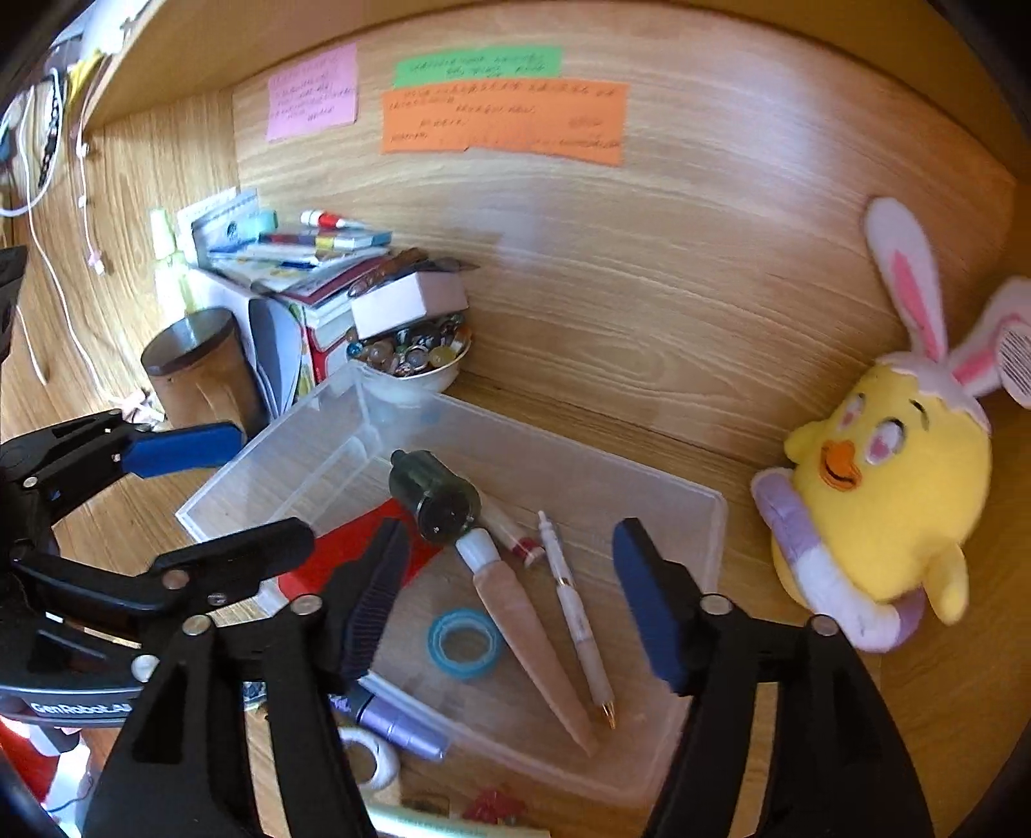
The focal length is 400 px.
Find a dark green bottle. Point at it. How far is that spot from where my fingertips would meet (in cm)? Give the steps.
Where the fingertips would meet: at (511, 538), depth ~ 12.9 cm
Dark green bottle: at (435, 497), depth ~ 21.5 cm
Forward = object depth - fingertip depth = 21.5 - 12.9 = 8.6 cm
Right of the fingertips ~ -4.1 cm
Down from the fingertips ~ 0.1 cm
Total distance = sqrt(forward**2 + right**2 + down**2) = sqrt(8.6**2 + (-4.1)**2 + 0.1**2) = 9.5 cm
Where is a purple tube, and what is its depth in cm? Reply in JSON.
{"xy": [394, 722], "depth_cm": 14.8}
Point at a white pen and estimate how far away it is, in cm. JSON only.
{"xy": [577, 613], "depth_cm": 20.4}
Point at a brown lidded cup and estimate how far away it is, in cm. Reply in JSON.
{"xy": [200, 368], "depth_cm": 22.5}
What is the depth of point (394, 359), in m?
0.300
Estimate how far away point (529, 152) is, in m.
0.243
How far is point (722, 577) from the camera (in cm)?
23.3
